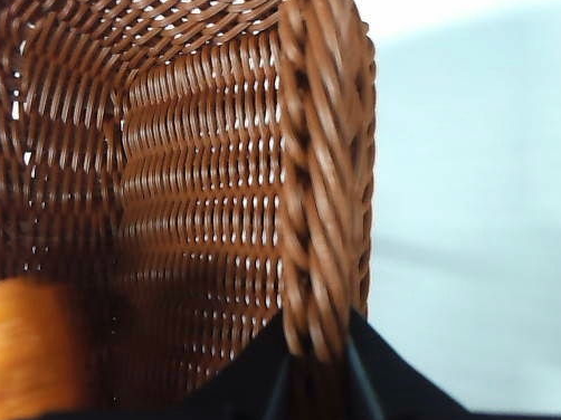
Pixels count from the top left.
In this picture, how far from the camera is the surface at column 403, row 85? 13 in
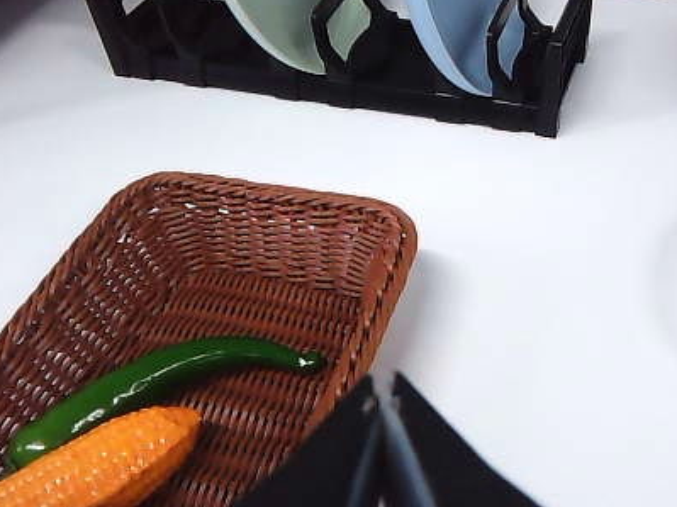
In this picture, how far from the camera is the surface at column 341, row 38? 26 in
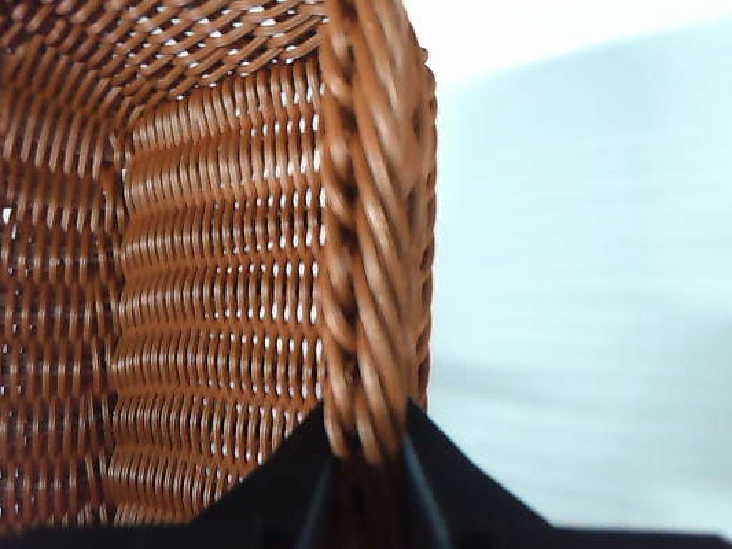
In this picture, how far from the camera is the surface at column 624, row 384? 11 in
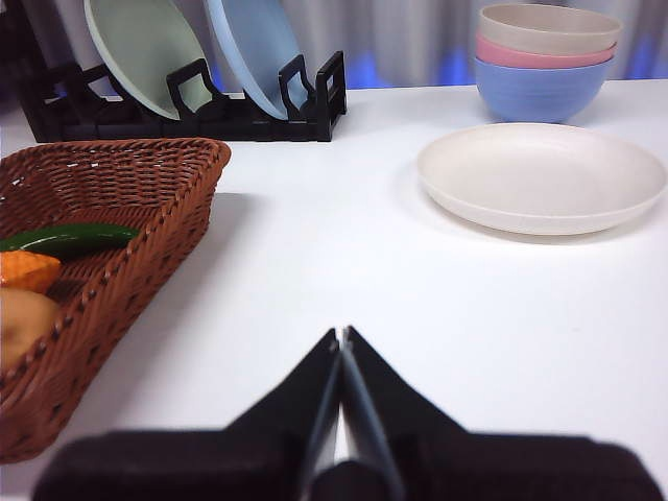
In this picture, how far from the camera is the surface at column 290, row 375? 4 in
